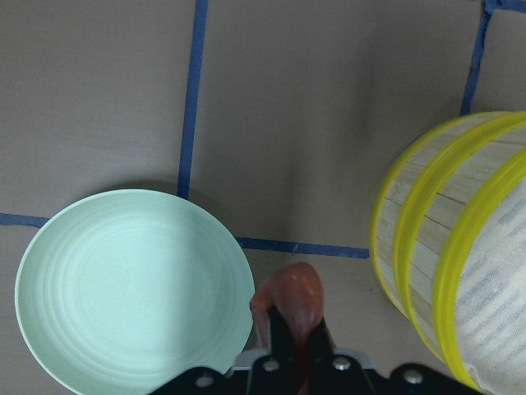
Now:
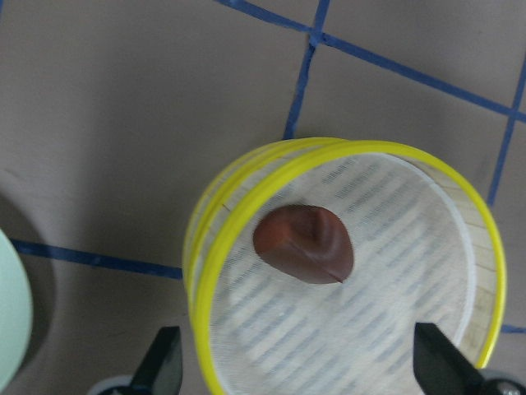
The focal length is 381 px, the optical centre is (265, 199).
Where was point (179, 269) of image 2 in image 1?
[365, 250]
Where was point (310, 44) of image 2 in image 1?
[485, 12]
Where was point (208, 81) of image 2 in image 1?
[385, 68]
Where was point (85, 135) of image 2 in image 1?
[279, 135]
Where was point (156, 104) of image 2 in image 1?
[339, 97]
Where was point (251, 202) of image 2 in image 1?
[492, 193]
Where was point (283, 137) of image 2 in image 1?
[460, 113]
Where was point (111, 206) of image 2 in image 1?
[304, 197]
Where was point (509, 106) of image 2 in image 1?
out of view
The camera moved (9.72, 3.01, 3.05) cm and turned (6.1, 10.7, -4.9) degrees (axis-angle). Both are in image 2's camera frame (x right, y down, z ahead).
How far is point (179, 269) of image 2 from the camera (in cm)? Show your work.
In image 1: (365, 250)
Lens distortion: small
Without the rotation = (365, 250) rotated by (-6.1, -10.7, 4.9) degrees = (287, 295)
Parallax in x = 287 - 179 = 108 px
Pixels from centre = 287 - 265 = 22 px
Depth = (focal length * move right - pixels from centre * move ahead) / parallax = (381 * 9.72 - 22 * 3.05) / 108 = (3703.32 - 67.1) / 108 = 3636.22 / 108 = 33.7 cm
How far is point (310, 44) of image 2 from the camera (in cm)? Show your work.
In image 1: (485, 12)
Lens distortion: small
Without the rotation = (485, 12) rotated by (-6.1, -10.7, 4.9) degrees = (403, 87)
Parallax in x = 403 - 310 = 93 px
Pixels from centre = 403 - 265 = 138 px
Depth = (focal length * move right - pixels from centre * move ahead) / parallax = (381 * 9.72 - 138 * 3.05) / 93 = (3703.32 - 420.9) / 93 = 3282.42 / 93 = 35.3 cm
